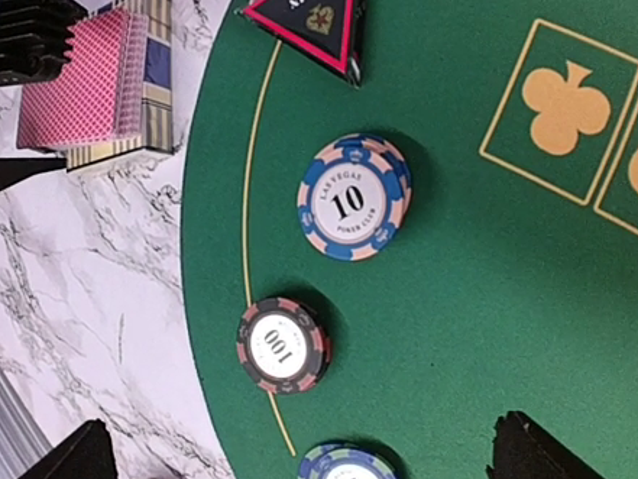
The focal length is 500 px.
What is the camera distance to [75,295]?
27.0 cm

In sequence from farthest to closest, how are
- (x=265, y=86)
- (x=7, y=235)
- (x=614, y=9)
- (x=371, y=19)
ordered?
(x=7, y=235) → (x=265, y=86) → (x=371, y=19) → (x=614, y=9)

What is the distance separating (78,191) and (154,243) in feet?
0.234

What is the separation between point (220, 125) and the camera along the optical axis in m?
0.219

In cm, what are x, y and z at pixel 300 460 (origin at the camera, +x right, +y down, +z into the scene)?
(-0.8, 9.6, 20.3)

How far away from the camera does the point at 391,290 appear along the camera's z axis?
18.5 cm

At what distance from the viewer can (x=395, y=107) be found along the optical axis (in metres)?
0.183

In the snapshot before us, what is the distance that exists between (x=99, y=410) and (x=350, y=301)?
0.176m

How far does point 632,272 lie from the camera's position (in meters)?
0.146

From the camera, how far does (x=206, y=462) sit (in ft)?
0.750

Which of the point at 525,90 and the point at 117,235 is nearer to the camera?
the point at 525,90

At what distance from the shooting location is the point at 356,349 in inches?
7.51

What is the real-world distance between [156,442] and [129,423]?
0.85 inches

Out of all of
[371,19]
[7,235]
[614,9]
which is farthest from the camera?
[7,235]

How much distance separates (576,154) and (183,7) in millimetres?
200

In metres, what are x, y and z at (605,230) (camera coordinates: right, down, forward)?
(0.097, -0.001, 0.150)

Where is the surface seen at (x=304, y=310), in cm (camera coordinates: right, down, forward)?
(-0.5, 2.7, 18.9)

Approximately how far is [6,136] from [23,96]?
9.5cm

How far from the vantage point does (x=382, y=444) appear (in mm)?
186

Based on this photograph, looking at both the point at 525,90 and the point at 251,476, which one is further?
the point at 251,476

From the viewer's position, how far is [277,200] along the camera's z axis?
20.6 centimetres

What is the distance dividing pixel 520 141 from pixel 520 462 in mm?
113

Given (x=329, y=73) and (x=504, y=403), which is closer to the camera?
(x=504, y=403)
